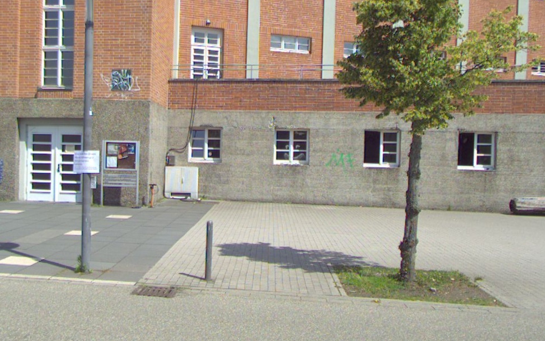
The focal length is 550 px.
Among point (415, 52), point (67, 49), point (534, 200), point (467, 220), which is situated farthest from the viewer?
point (534, 200)

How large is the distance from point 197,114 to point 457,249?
34.3 ft

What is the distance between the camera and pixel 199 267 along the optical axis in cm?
800

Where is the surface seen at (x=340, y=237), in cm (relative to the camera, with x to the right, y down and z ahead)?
(132, 131, 1141)

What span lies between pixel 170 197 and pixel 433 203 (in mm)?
8614

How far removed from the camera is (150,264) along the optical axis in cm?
796

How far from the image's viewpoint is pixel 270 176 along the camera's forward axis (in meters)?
18.9

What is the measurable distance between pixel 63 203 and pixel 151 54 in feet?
16.8

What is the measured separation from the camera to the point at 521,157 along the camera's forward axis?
19.0 meters

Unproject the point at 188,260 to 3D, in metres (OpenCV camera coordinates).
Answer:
(-1.28, 1.31, 8.16)

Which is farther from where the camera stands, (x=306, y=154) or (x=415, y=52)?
(x=306, y=154)

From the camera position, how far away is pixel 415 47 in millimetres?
7815

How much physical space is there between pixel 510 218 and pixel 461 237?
486 centimetres

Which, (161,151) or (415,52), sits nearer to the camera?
(415,52)

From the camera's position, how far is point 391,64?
7.79 m

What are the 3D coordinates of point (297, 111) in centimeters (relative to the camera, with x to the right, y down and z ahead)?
(78, -191, 1885)

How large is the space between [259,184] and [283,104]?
9.01 feet

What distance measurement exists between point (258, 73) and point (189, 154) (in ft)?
15.0

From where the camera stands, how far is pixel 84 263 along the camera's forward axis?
24.6ft

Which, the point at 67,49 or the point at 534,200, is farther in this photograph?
the point at 534,200

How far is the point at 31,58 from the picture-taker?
52.3 feet

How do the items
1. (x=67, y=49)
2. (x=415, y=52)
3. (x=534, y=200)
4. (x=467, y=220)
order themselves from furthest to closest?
(x=534, y=200), (x=67, y=49), (x=467, y=220), (x=415, y=52)

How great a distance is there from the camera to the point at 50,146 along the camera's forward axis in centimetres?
1620
